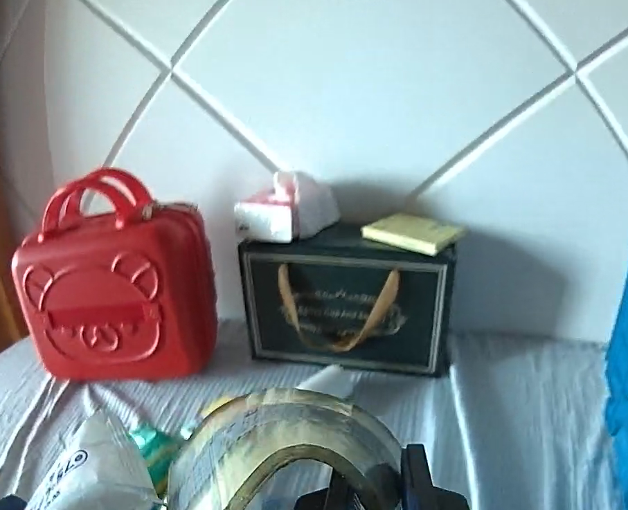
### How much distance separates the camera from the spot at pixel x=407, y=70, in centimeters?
It's about 54.7 cm away.

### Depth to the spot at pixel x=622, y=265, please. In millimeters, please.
555 mm.

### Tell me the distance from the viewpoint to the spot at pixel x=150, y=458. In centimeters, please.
It's about 38.9 cm away.

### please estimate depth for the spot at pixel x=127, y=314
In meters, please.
Its depth is about 0.520 m.

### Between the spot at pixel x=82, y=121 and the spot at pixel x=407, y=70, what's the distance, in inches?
approx 22.1 in

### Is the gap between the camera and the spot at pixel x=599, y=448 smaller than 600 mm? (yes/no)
Yes.

